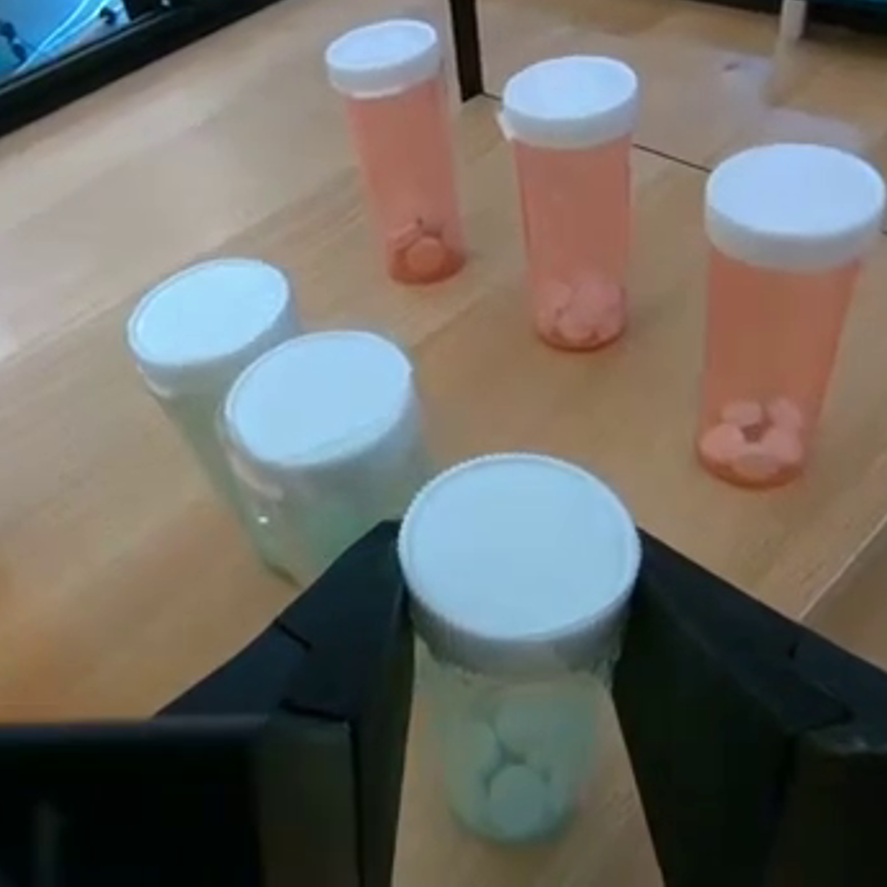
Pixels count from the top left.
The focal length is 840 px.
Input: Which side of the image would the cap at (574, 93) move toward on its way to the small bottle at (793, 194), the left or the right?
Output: right
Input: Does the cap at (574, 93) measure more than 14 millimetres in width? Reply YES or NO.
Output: YES
